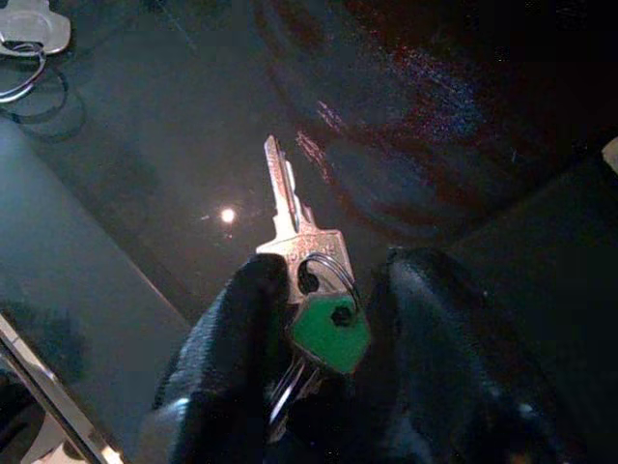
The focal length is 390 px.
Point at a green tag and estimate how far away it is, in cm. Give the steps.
Position in the image: (326, 329)
Endpoints: (300, 307), (365, 349)
Apparent size = √((365 − 300)² + (349 − 307)²) = 77 px
Physical size ≈ 1.9 cm
Distance from the camera = focal length × physical size / apparent size = 390 × 1.9 / 77 = 9.6 cm
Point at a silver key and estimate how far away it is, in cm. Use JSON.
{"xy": [299, 239], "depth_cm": 11.0}
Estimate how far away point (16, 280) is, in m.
0.114
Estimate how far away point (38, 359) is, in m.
0.107
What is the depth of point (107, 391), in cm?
10.4
